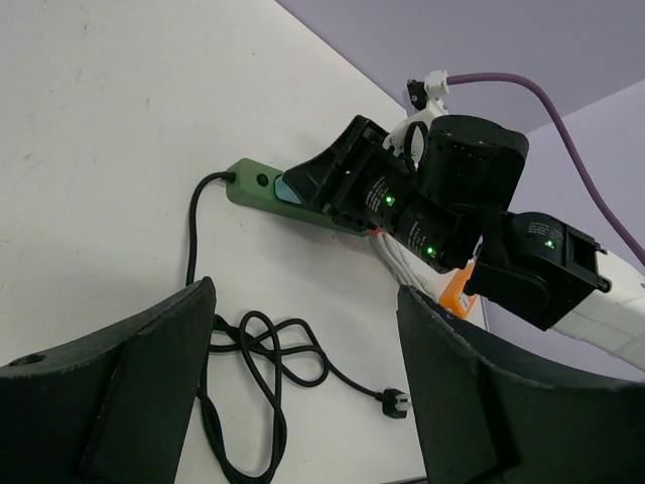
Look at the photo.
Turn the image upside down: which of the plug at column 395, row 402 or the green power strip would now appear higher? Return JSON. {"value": "the plug"}
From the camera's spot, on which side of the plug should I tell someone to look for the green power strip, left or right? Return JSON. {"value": "left"}
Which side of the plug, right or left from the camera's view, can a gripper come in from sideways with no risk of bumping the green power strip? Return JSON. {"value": "right"}
